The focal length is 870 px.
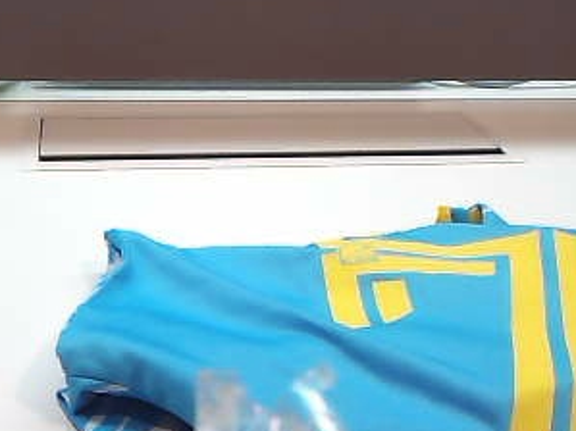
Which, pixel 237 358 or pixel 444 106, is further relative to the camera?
pixel 444 106

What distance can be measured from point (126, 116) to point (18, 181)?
0.155 m

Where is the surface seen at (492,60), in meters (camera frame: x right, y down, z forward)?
(0.187, -0.142, 0.805)

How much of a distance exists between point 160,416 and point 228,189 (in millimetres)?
257

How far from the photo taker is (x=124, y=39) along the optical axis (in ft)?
2.372

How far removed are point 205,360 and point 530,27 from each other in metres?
0.538

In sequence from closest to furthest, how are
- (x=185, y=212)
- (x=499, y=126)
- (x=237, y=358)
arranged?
1. (x=237, y=358)
2. (x=185, y=212)
3. (x=499, y=126)

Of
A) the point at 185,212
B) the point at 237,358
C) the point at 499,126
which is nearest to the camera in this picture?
the point at 237,358

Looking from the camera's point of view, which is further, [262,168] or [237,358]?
[262,168]

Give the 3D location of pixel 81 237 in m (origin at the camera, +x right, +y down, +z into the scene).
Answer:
(-0.128, 0.014, 0.539)

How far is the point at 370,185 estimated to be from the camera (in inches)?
25.43

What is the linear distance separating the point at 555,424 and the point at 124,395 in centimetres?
18.0

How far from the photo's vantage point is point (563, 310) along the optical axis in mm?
414

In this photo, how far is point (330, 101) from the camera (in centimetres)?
80.6

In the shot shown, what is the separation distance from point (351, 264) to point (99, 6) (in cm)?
36.9

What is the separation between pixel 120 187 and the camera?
24.00 inches

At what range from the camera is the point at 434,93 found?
0.852 meters

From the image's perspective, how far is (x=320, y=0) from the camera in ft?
2.430

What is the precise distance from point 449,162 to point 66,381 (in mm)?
398

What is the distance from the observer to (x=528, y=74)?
2.692 ft

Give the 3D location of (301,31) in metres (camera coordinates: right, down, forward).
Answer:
(0.012, -0.160, 0.753)

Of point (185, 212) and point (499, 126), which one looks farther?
point (499, 126)

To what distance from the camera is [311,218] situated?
589 mm
